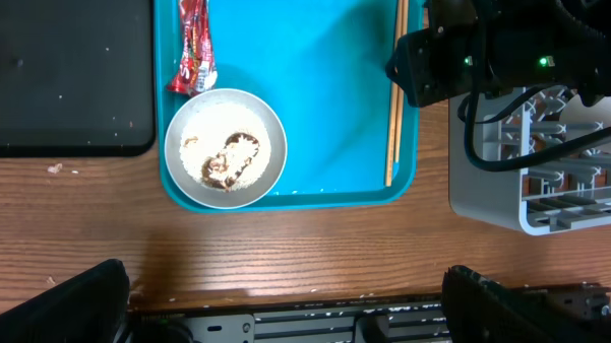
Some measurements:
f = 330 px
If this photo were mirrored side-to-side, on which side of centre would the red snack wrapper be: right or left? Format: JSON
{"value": "right"}
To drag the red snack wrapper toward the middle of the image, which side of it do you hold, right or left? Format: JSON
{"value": "right"}
